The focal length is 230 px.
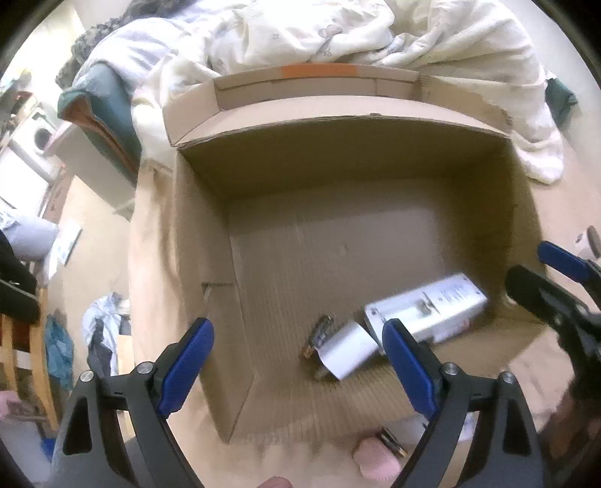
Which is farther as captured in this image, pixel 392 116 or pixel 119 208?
pixel 119 208

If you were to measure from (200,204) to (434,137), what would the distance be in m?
0.18

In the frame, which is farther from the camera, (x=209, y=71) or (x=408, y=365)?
(x=209, y=71)

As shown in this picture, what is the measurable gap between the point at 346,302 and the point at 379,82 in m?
0.29

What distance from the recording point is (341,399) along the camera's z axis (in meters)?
0.14

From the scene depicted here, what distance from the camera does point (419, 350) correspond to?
3.11 inches

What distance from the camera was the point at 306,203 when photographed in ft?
0.72

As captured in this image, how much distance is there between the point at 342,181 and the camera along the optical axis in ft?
0.70

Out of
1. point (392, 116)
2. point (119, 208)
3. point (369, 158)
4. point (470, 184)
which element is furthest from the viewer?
point (119, 208)

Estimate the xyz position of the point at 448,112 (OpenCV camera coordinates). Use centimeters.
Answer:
(14.4, -13.6, 15.5)

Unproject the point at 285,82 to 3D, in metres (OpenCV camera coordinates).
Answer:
(-0.016, -0.217, 0.232)

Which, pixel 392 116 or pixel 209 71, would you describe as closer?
pixel 392 116

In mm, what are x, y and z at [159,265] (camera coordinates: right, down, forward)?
(-171, 13, 249)

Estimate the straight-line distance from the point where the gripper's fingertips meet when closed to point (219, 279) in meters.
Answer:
0.07

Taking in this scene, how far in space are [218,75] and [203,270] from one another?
0.867 feet

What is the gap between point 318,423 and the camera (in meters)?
0.12

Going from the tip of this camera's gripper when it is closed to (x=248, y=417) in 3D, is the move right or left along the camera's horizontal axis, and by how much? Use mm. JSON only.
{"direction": "left", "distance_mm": 33}

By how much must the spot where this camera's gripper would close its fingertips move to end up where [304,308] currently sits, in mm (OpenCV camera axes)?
(6, 14, 78)

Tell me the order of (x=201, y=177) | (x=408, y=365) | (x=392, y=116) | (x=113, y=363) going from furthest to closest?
(x=113, y=363) > (x=201, y=177) > (x=392, y=116) > (x=408, y=365)

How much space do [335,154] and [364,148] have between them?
2.3 centimetres

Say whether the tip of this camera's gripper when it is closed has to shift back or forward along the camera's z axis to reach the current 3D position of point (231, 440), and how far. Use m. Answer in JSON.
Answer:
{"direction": "back", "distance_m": 0.029}

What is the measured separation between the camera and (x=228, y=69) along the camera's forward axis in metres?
0.23

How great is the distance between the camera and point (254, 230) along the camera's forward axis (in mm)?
215

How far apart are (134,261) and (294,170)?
9.77 inches

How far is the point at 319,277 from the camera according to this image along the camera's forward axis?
0.695ft

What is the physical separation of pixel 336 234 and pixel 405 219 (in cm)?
7.6

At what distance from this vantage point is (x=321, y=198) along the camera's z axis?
0.22 metres
